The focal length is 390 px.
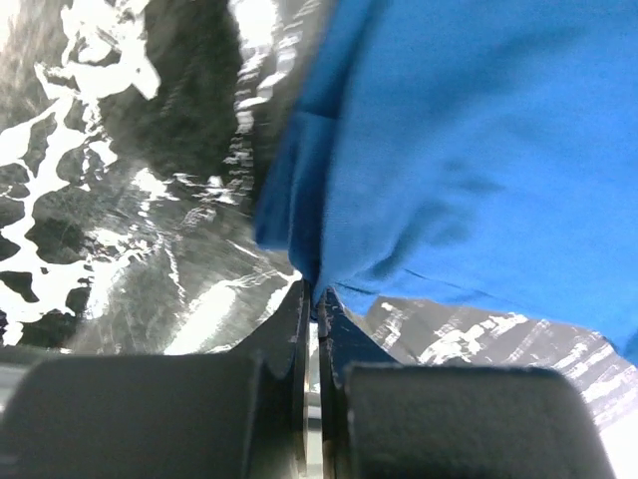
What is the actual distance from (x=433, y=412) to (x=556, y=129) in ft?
0.564

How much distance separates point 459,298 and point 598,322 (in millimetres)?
169

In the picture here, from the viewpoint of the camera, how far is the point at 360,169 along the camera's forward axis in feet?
0.481

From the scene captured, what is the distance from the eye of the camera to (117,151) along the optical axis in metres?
0.120

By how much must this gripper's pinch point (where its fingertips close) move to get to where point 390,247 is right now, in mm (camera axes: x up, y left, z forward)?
(17, -33, 25)

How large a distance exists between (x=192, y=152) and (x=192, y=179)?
1.0cm

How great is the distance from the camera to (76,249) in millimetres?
136

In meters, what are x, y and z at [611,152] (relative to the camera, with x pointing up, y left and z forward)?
(0.043, -0.138, 0.181)

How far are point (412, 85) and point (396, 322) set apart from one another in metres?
0.143

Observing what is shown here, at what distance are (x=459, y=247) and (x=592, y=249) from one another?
0.346 ft

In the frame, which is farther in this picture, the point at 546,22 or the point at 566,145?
the point at 566,145

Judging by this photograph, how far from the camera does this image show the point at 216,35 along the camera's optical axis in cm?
10.9

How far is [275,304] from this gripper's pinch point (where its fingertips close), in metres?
0.046

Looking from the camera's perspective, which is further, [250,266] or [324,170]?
[250,266]

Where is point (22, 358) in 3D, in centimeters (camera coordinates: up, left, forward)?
(-4.8, 12.5, 16.1)

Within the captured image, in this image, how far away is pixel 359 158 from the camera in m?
0.144

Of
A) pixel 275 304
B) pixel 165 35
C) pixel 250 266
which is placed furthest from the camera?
pixel 275 304

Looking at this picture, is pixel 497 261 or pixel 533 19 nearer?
pixel 533 19

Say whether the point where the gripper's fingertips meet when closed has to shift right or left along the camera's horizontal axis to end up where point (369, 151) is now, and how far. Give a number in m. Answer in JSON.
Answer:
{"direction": "right", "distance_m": 0.020}

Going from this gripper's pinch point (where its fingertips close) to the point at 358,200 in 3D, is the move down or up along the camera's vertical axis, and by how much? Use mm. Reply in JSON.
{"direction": "up", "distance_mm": 36}

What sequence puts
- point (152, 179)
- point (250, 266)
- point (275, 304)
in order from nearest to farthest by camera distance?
point (152, 179) < point (250, 266) < point (275, 304)

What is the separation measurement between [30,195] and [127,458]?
12.2 centimetres

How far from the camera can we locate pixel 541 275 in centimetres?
23.6

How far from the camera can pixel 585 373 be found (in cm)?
42.5

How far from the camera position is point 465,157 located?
0.518 ft

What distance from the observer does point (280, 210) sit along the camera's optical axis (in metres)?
0.150

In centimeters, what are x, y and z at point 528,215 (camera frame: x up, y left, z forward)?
(1.4, -10.4, 19.3)
